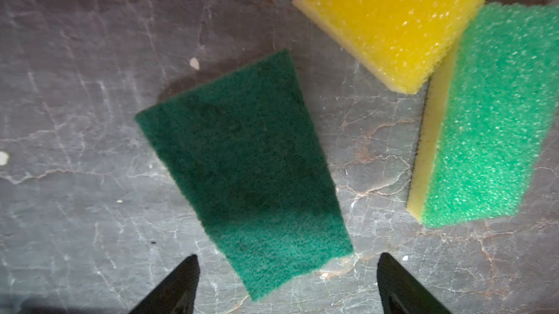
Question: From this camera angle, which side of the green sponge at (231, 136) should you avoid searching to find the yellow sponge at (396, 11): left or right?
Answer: left

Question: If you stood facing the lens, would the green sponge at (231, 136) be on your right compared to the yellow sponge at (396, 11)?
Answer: yes

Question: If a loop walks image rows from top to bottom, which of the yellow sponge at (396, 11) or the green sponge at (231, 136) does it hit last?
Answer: the green sponge

